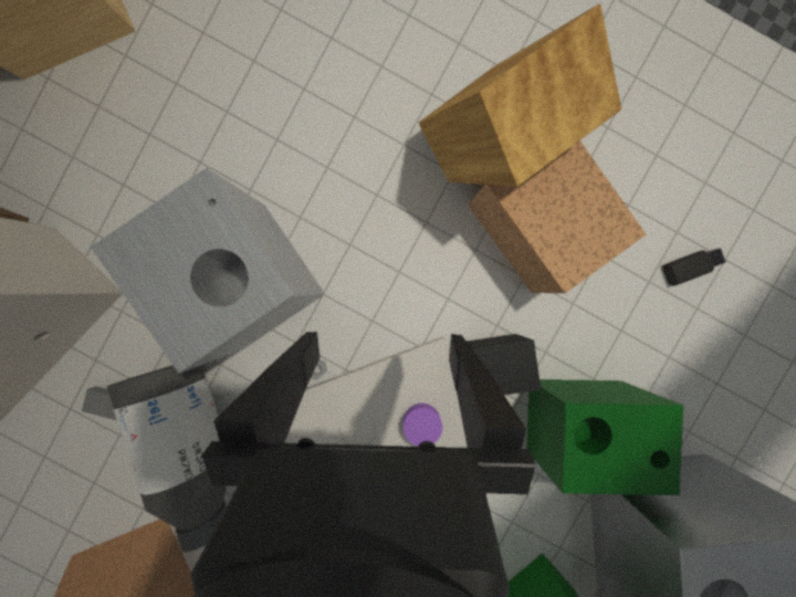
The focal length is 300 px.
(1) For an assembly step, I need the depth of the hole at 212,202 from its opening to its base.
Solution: 4 mm.
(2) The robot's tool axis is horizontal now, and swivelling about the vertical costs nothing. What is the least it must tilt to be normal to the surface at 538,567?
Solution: 0°.
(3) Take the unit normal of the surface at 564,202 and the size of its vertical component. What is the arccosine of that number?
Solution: 0°.
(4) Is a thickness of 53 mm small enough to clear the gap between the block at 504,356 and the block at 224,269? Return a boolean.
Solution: True
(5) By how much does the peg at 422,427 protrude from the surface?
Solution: 10 mm.
